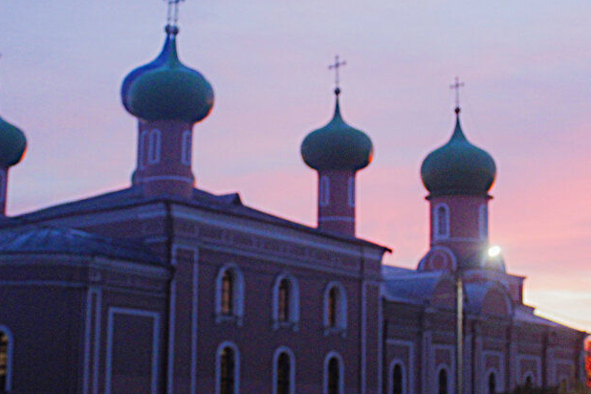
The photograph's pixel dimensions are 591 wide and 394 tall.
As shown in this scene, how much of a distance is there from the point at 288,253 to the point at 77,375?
966 centimetres

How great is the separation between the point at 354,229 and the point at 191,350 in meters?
11.9

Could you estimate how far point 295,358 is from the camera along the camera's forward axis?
3634 centimetres

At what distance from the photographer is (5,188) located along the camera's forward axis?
126ft

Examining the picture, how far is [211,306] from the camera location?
33.2 m

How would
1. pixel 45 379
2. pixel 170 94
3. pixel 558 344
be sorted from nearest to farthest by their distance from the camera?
1. pixel 45 379
2. pixel 170 94
3. pixel 558 344

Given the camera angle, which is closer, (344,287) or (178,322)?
(178,322)

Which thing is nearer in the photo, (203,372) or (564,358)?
(203,372)

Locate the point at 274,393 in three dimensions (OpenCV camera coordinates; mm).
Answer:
(-667, 6388, 35283)

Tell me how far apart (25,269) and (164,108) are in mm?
7571

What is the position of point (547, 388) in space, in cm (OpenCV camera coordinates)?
(746, 568, 3195)

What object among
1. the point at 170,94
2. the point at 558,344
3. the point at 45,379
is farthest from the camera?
the point at 558,344

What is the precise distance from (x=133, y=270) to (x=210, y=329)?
3.68 m

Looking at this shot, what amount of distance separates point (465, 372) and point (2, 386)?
71.5 feet

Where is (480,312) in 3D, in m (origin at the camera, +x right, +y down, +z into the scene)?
(7.90, 4.92, 46.17)

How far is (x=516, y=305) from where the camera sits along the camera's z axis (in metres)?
52.1

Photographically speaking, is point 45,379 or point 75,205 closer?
point 45,379

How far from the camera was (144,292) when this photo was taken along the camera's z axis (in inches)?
1230

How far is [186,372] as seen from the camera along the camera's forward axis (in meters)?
32.0

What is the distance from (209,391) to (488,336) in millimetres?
17910

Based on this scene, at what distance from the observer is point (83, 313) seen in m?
29.4

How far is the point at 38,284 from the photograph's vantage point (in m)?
29.4

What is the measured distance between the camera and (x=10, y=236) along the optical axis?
108 feet
